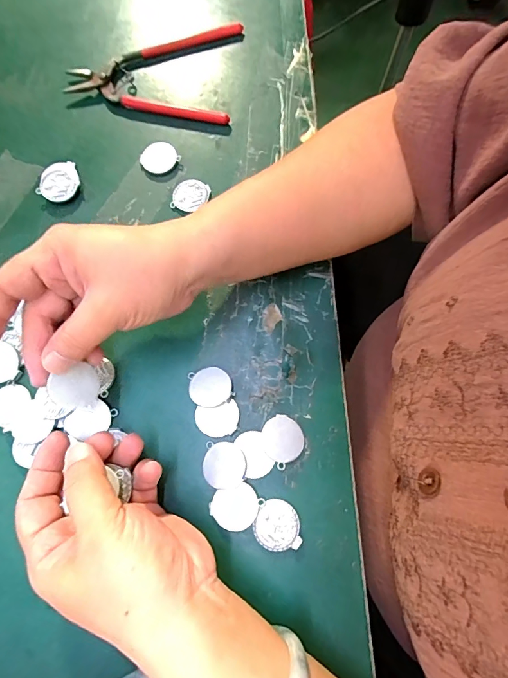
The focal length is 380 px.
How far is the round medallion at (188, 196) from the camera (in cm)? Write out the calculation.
Opposite edges: (171, 196), (210, 196)
Physical size ≈ 3.2 cm
Apparent size = 210 - 171 = 39 px
Depth = focal length × physical size / apparent size = 380 × 3.2 / 39 = 31.2 cm
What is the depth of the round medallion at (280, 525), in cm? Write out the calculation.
Opposite edges: (277, 498), (277, 552)
Physical size ≈ 3.4 cm
Apparent size = 552 - 498 = 54 px
Depth = focal length × physical size / apparent size = 380 × 3.4 / 54 = 23.9 cm
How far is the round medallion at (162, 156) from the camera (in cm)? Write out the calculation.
Opposite edges: (139, 159), (180, 159)
Physical size ≈ 3.4 cm
Apparent size = 180 - 139 = 41 px
Depth = focal length × physical size / apparent size = 380 × 3.4 / 41 = 31.5 cm
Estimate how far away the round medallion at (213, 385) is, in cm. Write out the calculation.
Opposite edges: (188, 387), (232, 387)
Physical size ≈ 3.1 cm
Apparent size = 232 - 188 = 44 px
Depth = focal length × physical size / apparent size = 380 × 3.1 / 44 = 26.8 cm
